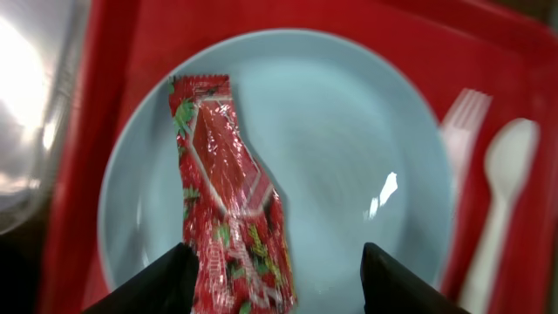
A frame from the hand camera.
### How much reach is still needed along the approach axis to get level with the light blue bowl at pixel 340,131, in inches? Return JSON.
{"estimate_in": 3.4}

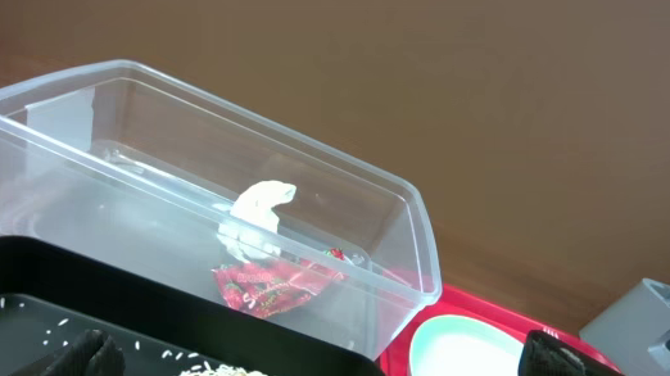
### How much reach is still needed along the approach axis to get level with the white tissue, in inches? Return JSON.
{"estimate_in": 10.9}

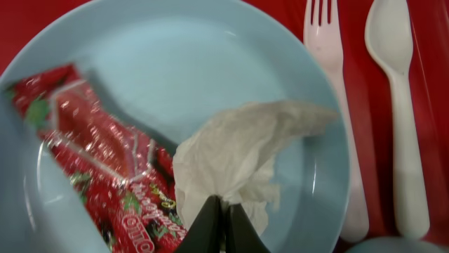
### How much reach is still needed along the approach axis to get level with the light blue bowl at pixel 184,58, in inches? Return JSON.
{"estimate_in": 2.7}

